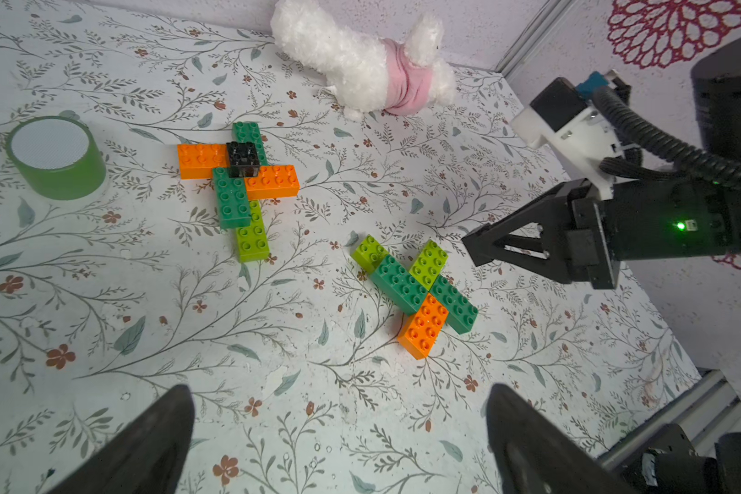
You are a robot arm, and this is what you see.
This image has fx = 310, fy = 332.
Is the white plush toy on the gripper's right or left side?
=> Right
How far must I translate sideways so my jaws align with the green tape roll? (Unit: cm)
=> Left by 25.2 centimeters
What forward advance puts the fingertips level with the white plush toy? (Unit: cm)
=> 43.2 centimeters
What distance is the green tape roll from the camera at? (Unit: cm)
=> 26.8 centimeters
